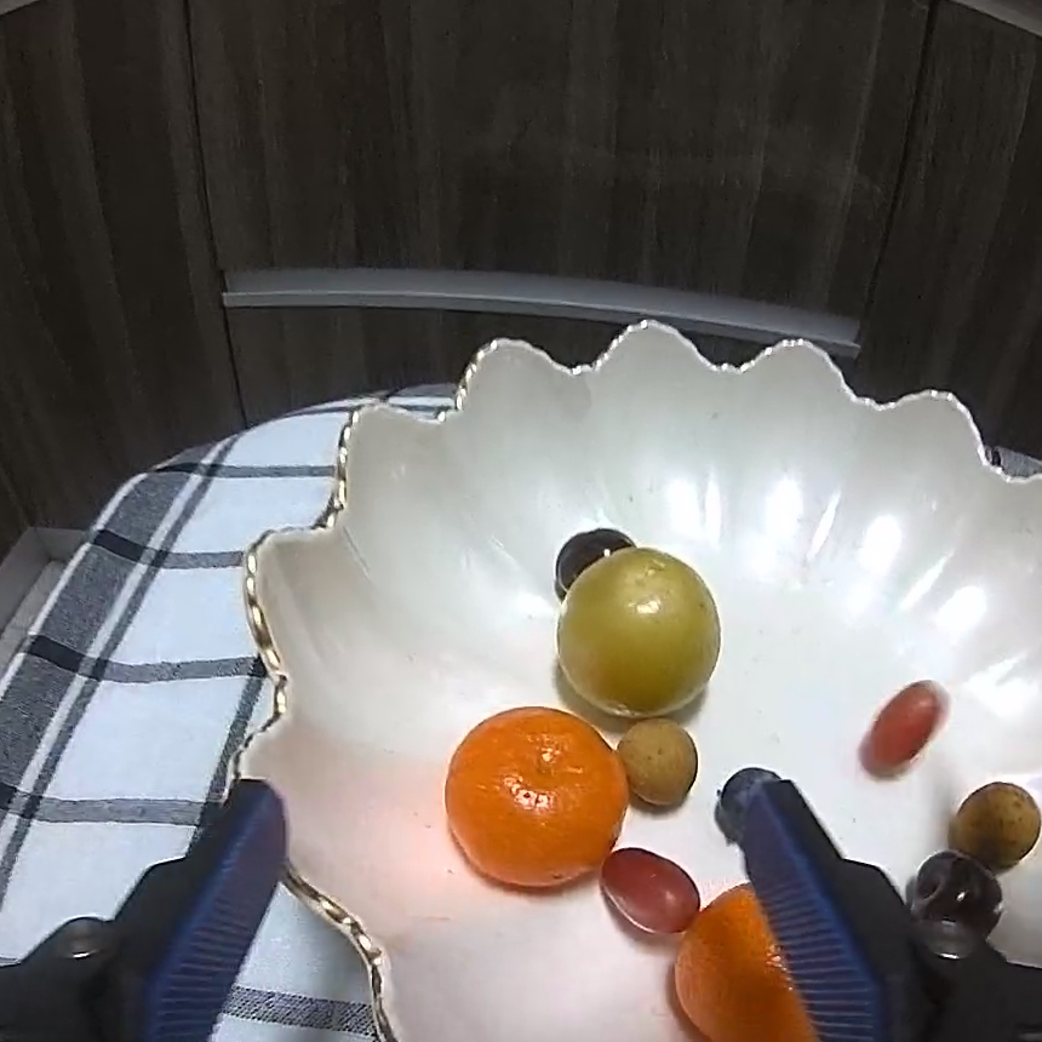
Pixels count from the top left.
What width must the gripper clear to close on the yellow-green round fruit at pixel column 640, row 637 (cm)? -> 4.5
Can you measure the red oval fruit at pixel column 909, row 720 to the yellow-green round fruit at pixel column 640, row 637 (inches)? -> 3.4
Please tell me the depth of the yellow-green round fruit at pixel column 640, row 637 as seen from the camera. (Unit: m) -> 0.195
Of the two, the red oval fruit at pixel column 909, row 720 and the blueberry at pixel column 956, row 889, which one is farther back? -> red oval fruit
